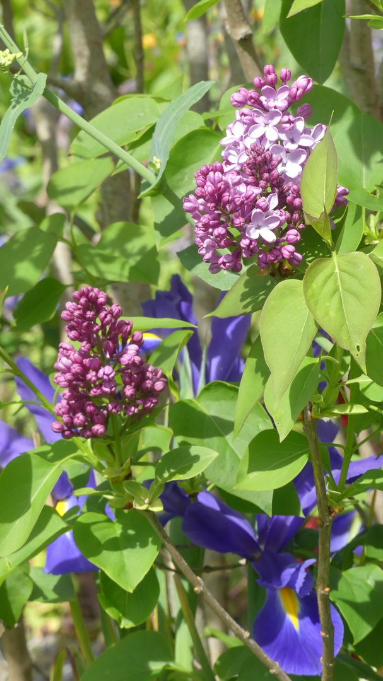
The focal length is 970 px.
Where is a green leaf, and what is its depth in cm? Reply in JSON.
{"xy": [219, 434], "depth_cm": 45.4}
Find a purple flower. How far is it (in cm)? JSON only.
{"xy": [101, 369], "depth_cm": 40.9}
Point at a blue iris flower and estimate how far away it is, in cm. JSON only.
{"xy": [275, 577], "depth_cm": 48.1}
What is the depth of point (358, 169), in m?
0.43
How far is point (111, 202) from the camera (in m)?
0.69
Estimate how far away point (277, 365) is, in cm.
34.3
